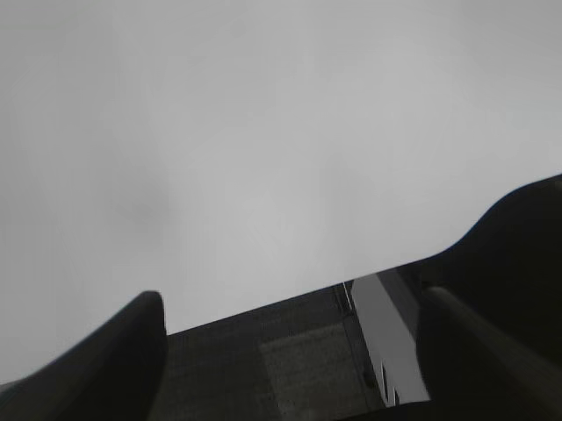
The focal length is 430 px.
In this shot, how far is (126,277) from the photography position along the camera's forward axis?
0.25 m

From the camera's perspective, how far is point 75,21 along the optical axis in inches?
9.15

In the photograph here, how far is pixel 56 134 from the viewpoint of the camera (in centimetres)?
24.3

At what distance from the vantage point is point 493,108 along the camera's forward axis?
0.23m

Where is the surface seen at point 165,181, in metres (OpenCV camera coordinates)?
(-0.065, -0.009, 0.245)

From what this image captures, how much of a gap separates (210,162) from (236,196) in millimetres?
24

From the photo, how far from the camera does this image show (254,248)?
9.79 inches

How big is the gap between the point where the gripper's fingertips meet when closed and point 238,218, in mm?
131

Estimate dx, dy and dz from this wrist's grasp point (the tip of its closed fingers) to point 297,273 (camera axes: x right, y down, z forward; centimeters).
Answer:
(0.7, 0.9, 13.0)

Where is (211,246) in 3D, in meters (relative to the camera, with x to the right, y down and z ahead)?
(-0.040, 0.029, 0.250)

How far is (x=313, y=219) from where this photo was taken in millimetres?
245

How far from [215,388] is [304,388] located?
0.20 meters

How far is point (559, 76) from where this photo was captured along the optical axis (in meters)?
0.23

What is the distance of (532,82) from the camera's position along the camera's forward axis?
0.23m

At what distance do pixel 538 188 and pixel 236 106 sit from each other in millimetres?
170

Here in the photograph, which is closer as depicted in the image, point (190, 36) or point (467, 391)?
point (467, 391)

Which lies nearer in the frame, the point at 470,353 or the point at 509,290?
the point at 470,353

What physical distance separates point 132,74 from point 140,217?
0.08 meters

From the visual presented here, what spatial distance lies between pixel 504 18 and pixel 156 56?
7.19 inches

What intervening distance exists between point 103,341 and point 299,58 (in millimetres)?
181

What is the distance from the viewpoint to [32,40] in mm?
235

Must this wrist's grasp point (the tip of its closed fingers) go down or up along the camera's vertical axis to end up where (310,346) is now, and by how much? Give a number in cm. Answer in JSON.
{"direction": "down", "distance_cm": 28.6}

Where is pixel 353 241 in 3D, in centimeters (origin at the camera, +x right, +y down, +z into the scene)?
(4.1, 2.6, 24.5)

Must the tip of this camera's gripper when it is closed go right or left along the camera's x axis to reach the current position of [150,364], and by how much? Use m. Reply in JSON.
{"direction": "left", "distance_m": 0.035}
